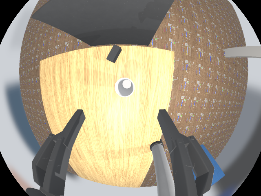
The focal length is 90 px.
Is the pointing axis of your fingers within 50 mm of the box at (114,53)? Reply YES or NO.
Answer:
NO.
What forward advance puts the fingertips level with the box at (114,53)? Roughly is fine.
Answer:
Around 28 cm.
